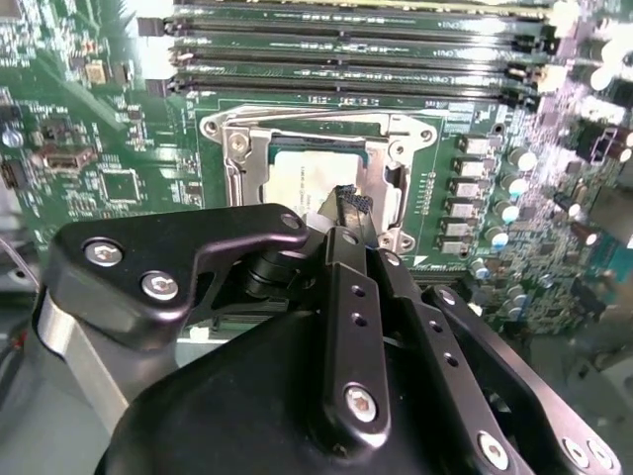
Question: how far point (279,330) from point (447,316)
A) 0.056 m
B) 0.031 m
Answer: A

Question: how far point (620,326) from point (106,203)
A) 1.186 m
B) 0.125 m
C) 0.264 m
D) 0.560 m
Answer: C

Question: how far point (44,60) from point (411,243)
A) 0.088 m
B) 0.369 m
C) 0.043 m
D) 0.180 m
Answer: D

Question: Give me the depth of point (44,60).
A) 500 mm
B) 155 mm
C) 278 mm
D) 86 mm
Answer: B

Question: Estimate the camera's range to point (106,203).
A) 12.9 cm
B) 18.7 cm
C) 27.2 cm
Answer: B

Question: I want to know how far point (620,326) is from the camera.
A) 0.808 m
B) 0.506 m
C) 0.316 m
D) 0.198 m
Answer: D

